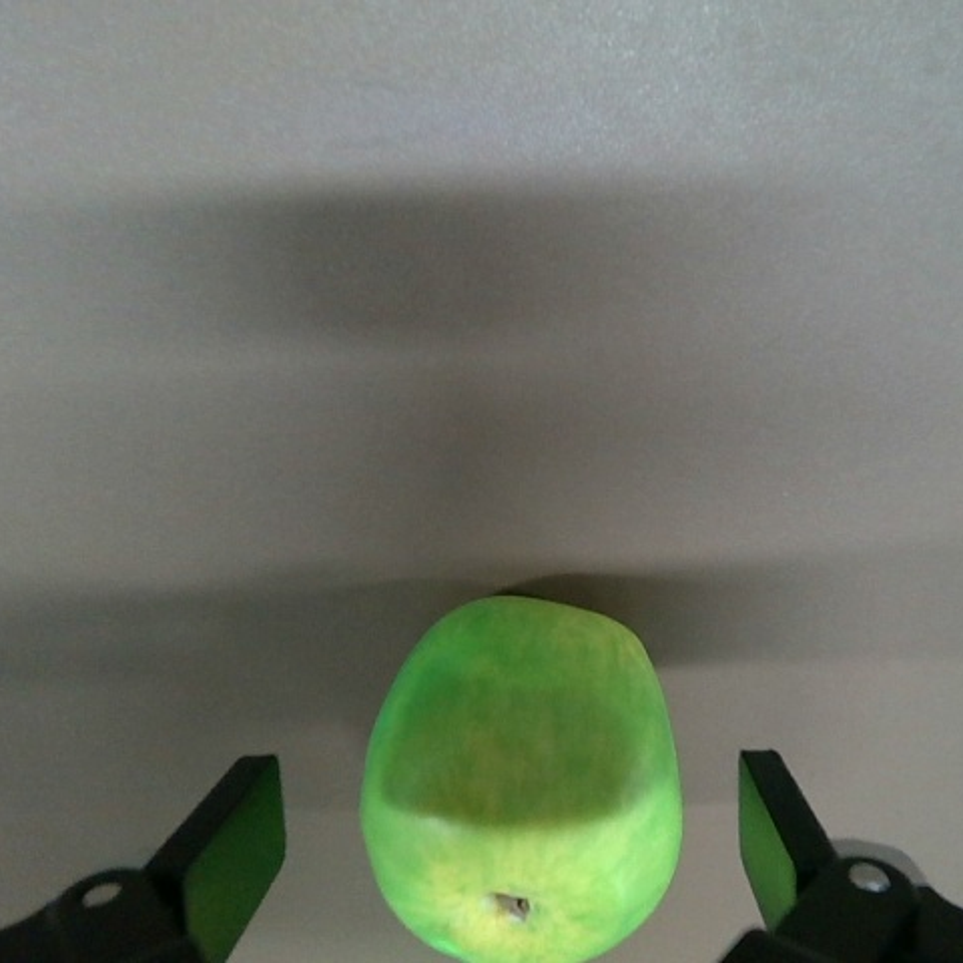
Work out how far the apple is from the camera's viewpoint.
(1) 9.8 centimetres
(2) 25.5 centimetres
(3) 41.0 centimetres
(4) 15.8 centimetres
4
